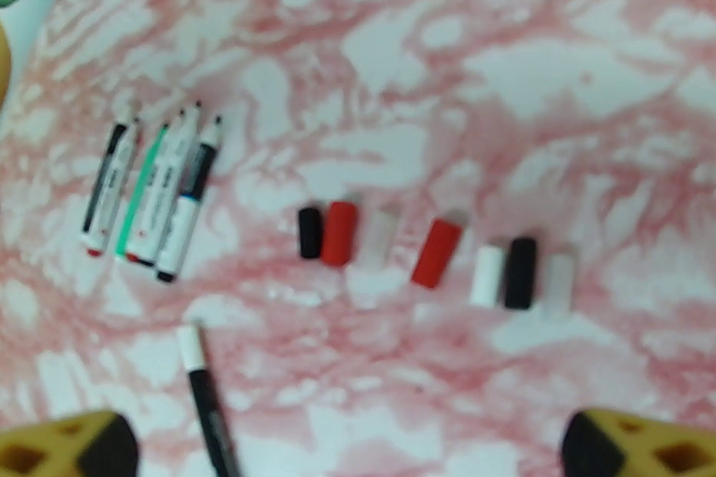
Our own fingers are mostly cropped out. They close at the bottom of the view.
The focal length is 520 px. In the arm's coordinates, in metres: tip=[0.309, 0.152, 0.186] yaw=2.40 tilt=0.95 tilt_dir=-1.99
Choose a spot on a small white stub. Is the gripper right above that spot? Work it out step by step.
Small white stub: pixel (488, 268)
Spot straight below the gripper: (499, 420)
Gap right in the picture ≈ 0.001 m
Gap up in the picture ≈ 0.080 m
Picture right, in the arm's axes = (cos(yaw), sin(yaw)) = (cos(2.40), sin(2.40)) = (-0.737, 0.675)
Picture up, in the arm's axes = (-sin(yaw), cos(yaw)) = (-0.675, -0.737)
Move = gap right × picture right + gap up × picture up = 0.001 × (-0.737, 0.675) + 0.080 × (-0.675, -0.737) = (-0.055, -0.058) m
Target = tip + move = (0.309, 0.152) + (-0.055, -0.058) = (0.254, 0.094) m
Length of the move = √((-0.055)² + (-0.058)²) = 0.080 m
Lined up (within 0.02 m)? 0.080 ≥ 0.02, so no
